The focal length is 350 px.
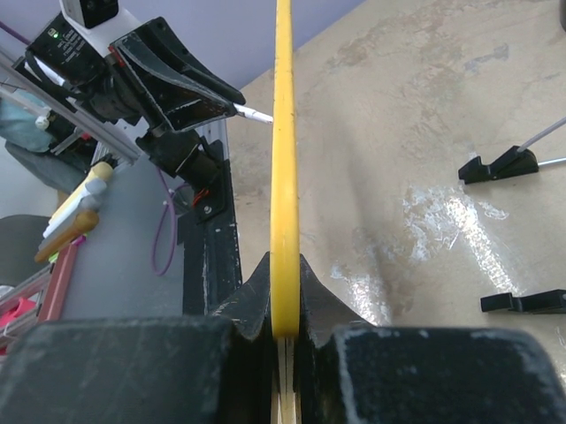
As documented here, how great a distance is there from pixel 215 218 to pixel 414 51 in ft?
1.41

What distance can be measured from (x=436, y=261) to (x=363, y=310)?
0.10 metres

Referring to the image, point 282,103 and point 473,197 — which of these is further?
point 473,197

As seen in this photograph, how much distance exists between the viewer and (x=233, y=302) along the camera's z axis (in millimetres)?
93

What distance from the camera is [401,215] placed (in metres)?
0.42

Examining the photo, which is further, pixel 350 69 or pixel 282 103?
pixel 350 69

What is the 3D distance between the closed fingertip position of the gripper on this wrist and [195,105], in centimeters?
25.3

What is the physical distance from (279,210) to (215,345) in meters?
0.04

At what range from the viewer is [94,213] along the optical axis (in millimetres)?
839

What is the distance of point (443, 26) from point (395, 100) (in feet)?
0.51

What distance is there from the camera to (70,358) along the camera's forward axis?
0.03 m

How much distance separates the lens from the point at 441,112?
465 millimetres

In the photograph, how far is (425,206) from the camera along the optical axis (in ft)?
1.35

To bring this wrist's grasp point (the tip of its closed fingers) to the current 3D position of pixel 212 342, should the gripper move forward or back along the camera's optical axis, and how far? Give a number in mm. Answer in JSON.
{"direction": "back", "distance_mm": 114}

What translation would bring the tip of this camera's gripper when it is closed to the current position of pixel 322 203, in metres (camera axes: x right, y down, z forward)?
(0.048, -0.038, 0.351)

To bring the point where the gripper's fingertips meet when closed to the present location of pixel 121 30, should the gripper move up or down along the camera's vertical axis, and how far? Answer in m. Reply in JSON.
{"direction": "up", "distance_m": 0.195}

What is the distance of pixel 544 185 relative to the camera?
0.35m

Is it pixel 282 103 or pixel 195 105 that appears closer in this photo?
pixel 282 103

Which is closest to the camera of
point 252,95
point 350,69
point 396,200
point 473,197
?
point 473,197

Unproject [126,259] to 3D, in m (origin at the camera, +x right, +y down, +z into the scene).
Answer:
(-0.327, 0.084, 0.693)

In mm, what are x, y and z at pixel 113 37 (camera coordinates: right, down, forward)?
(-166, -169, 323)

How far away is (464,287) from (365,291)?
0.341ft

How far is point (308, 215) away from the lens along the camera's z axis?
50.3 centimetres

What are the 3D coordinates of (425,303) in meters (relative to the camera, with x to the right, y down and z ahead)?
(0.140, 0.089, 0.357)

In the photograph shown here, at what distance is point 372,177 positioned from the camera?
1.557 feet

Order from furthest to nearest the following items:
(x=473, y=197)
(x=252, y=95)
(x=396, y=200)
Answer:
(x=252, y=95) > (x=396, y=200) > (x=473, y=197)

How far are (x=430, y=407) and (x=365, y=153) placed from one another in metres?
0.49
